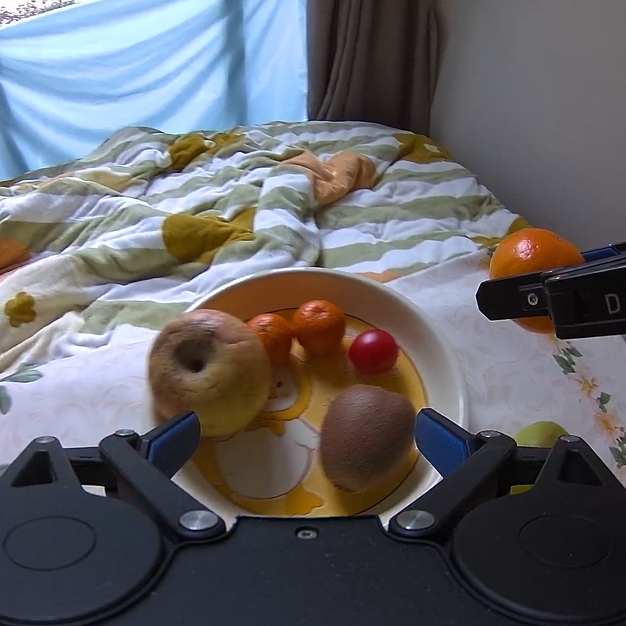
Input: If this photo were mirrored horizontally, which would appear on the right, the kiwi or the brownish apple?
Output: the brownish apple
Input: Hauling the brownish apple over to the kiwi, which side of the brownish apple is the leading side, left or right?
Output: right
